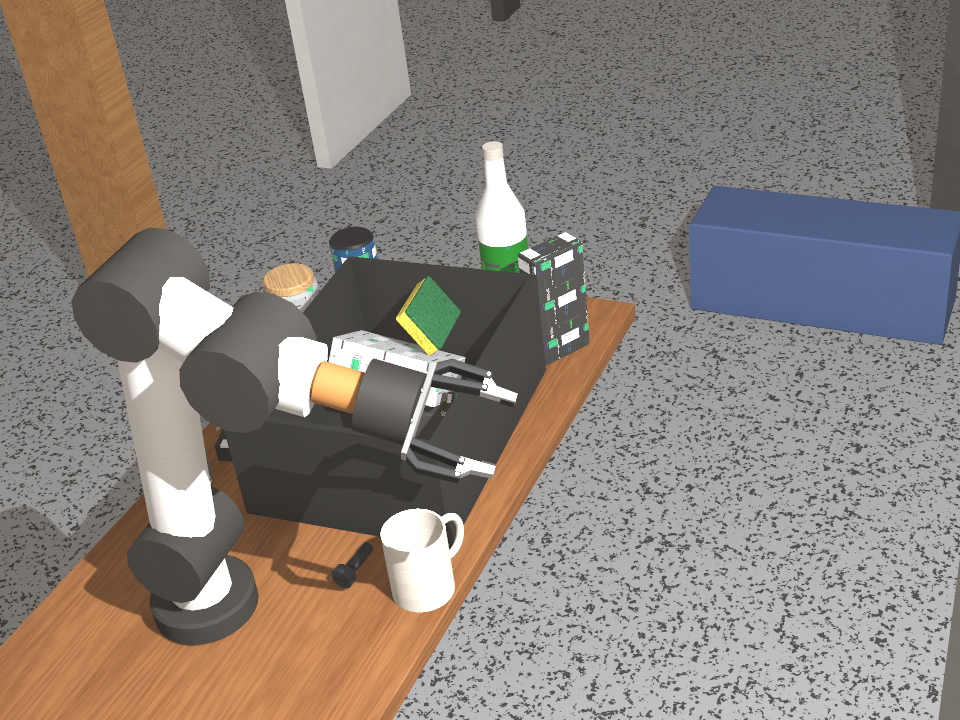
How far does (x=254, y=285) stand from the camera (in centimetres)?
355.8

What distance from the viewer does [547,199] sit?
12.386ft

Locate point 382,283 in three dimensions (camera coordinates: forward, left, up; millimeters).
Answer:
(2018, 147, 115)

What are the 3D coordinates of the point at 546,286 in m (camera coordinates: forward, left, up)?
(1.955, -0.097, 0.107)

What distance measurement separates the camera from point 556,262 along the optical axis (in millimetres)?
1946

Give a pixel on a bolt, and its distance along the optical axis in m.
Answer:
(348, 570), 1.666 m

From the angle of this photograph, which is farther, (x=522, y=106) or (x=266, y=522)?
(x=522, y=106)

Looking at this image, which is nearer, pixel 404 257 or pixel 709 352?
pixel 709 352

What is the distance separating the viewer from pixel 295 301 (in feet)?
6.665

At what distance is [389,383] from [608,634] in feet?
4.072

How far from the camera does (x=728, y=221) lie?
10.149ft

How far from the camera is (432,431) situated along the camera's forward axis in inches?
72.21

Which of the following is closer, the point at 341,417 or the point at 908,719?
the point at 341,417

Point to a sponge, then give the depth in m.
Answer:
(428, 316), 1.859 m

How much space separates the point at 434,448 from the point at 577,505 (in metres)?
1.427

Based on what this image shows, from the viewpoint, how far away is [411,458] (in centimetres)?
130.7

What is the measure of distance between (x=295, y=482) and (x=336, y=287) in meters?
0.351

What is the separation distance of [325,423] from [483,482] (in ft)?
0.945

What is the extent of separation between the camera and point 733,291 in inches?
124.33
